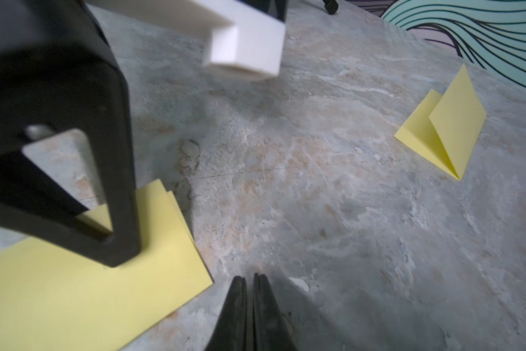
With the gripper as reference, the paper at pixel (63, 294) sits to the left.
